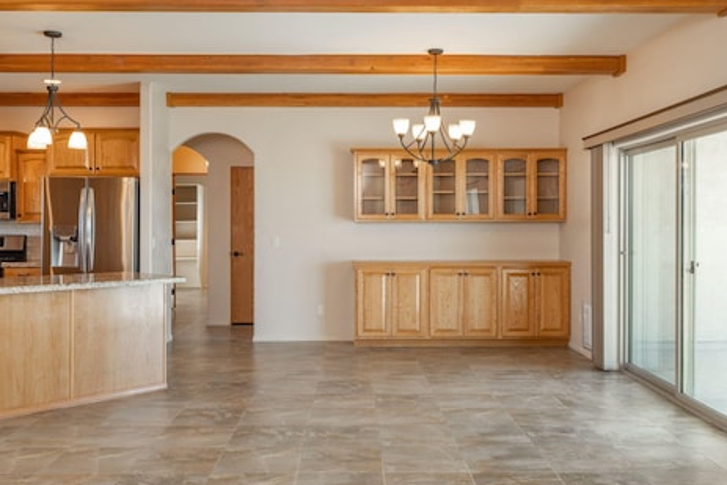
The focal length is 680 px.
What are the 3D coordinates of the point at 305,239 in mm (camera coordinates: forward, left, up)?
(7677, 651, 38)

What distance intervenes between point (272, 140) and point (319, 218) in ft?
3.36

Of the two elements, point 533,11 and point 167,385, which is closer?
point 533,11

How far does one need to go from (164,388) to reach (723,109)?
4470 millimetres

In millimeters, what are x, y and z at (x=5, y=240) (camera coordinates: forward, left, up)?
(7733, 4036, 20)

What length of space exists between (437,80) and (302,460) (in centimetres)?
420

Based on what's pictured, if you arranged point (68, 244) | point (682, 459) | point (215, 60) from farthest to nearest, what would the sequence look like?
1. point (68, 244)
2. point (215, 60)
3. point (682, 459)

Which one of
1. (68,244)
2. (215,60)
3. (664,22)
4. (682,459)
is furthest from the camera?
(68,244)

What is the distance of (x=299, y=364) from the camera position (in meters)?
6.42

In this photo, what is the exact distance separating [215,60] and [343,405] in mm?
3040

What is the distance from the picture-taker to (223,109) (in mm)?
7578

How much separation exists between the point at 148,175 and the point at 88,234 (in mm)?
870

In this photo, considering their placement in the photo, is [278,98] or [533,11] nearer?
[533,11]

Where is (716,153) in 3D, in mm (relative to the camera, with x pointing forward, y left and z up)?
(4536, -2351, 597)

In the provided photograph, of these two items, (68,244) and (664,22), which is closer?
(664,22)

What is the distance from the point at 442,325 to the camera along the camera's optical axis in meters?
7.23

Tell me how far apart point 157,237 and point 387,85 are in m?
2.84

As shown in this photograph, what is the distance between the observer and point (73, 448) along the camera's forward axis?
13.3 feet

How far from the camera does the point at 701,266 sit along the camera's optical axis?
188 inches

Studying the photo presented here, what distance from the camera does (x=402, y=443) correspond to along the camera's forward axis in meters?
4.14

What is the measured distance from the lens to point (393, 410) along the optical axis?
486cm

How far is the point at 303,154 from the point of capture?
766 centimetres

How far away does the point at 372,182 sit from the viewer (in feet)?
24.2
